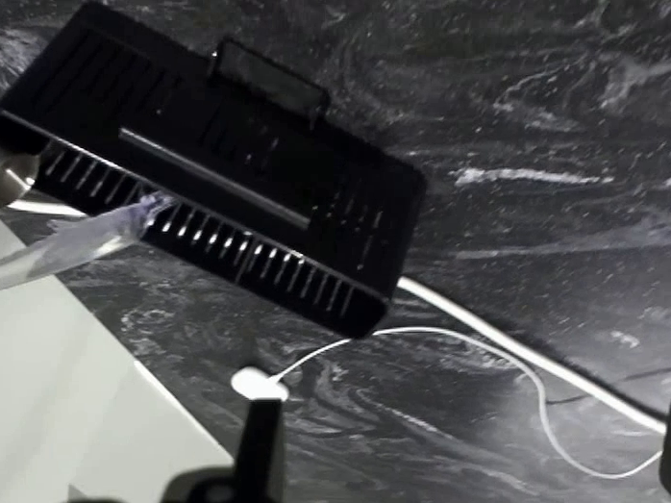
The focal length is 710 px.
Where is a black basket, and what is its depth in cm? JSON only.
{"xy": [143, 115], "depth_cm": 42.3}
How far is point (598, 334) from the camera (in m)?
0.583
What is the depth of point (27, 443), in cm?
81.3
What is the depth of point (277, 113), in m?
0.464
